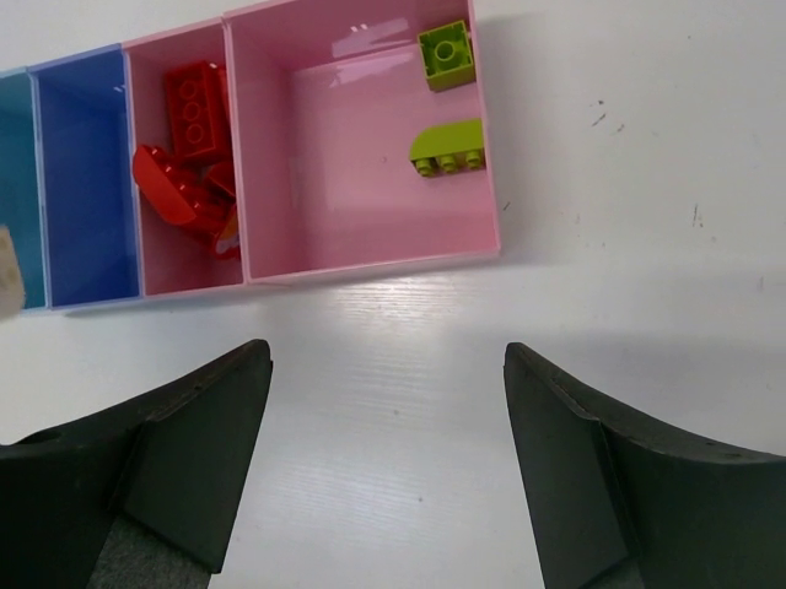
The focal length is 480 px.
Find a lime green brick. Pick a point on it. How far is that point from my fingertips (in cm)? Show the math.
Where the fingertips would meet: pixel (384, 353), depth ~ 14.9 cm
Lime green brick: pixel (446, 48), depth ~ 31.2 cm
Forward = object depth - fingertip depth = 31.2 - 14.9 = 16.3 cm
Right of the fingertips ~ 3.4 cm
Down from the fingertips ~ -17.7 cm
Straight-line distance = sqrt(forward**2 + right**2 + down**2) = sqrt(16.3**2 + 3.4**2 + (-17.7)**2) = 24.3 cm
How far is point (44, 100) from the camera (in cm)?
32.7
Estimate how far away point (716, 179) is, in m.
0.295
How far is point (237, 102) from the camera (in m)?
0.291
